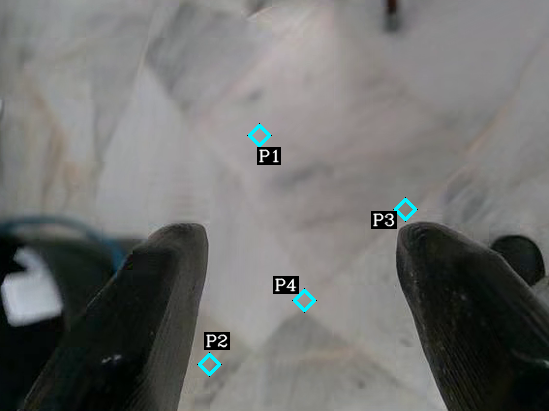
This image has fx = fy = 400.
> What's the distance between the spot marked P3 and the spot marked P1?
around 28.3cm
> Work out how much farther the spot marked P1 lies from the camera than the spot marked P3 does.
around 9.7cm
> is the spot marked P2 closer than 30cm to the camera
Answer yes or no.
no
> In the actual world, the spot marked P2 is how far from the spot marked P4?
around 24.8cm
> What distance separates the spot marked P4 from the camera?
around 67.9cm
